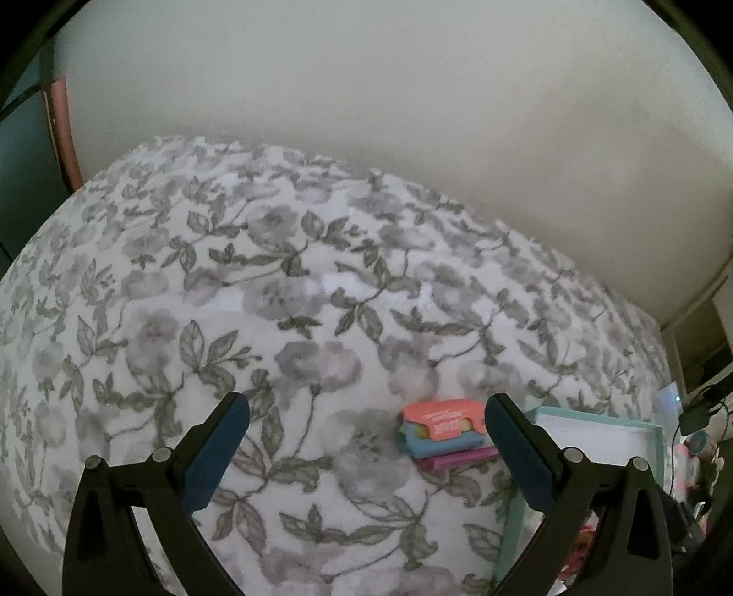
real distance the spot at pixel 545,463 to the floral bedspread at 275,298 (inches) = 9
measured depth of the spot at pixel 403,285 (inches) = 11
closest between the floral bedspread at 275,298 and the spot at pixel 404,415 = spot at pixel 404,415
3D distance between the spot at pixel 483,522 and the spot at pixel 373,440 (inches) = 5
nearest pick (the spot at pixel 545,463, the spot at pixel 483,522) = spot at pixel 545,463
